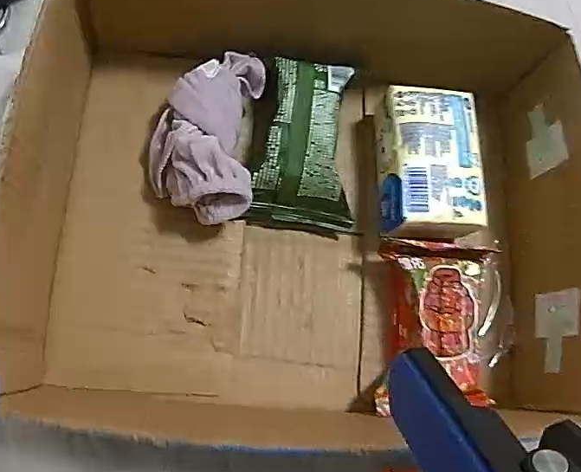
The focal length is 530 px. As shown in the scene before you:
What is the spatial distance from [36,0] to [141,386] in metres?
0.57

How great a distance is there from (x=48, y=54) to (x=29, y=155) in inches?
2.00

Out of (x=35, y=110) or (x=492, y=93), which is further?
(x=492, y=93)

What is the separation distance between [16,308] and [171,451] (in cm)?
11.5

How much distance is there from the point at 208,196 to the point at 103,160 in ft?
0.25

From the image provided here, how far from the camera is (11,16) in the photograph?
1.914ft

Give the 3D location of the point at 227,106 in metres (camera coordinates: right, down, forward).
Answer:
(-0.033, -0.069, 0.278)

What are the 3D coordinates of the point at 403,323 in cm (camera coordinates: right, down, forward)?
(6.4, 4.9, 29.2)

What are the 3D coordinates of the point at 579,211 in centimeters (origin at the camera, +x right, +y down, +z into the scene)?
(16.7, -1.1, 27.4)

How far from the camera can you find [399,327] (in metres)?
0.30

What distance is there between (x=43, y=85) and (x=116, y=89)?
8.2 centimetres

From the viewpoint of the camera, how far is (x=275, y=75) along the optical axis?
29.2 centimetres

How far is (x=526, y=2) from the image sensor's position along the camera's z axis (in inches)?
50.72

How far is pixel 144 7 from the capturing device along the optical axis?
0.27 meters

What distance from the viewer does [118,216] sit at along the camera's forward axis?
0.29 m

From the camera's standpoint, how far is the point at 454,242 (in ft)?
1.04

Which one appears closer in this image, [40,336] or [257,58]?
[40,336]

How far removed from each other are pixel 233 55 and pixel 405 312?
0.17 metres

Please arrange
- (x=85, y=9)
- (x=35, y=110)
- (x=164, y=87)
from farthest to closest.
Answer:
1. (x=164, y=87)
2. (x=85, y=9)
3. (x=35, y=110)

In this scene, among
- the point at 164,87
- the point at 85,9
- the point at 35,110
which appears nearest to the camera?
the point at 35,110

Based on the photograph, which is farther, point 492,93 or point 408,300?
point 492,93

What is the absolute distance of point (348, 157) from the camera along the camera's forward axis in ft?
1.07

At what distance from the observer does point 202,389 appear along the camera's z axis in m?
0.28
